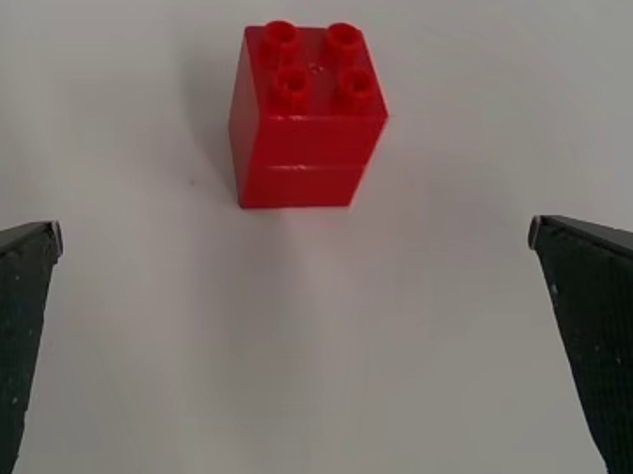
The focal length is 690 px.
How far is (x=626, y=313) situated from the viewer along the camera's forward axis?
0.082 meters

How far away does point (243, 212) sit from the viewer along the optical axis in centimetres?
18.9

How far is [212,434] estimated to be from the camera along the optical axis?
0.151 metres

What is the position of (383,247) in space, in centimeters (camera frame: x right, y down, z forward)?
(1.8, 0.2, 18.9)

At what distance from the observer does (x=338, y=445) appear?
0.154 metres

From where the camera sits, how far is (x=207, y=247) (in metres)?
0.181

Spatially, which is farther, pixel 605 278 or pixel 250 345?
pixel 250 345

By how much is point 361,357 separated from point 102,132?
0.316 ft

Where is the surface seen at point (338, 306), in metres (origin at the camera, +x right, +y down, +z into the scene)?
(0.005, 0.017, 0.177)

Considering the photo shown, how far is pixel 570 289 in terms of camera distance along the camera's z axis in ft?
0.316

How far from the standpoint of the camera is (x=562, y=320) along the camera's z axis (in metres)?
0.099

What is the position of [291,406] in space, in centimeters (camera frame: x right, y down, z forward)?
(-0.6, 3.8, 15.9)

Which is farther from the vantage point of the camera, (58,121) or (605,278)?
(58,121)

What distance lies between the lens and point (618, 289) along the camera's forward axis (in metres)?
0.083

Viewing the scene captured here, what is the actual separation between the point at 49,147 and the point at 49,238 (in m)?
0.098

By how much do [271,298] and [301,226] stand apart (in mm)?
24

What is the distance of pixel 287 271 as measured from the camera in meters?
0.181

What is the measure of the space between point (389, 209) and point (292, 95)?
0.055 meters

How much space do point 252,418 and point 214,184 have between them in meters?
0.068

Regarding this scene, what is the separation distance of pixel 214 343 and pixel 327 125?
5.8 centimetres

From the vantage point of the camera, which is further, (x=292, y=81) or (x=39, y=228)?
(x=292, y=81)
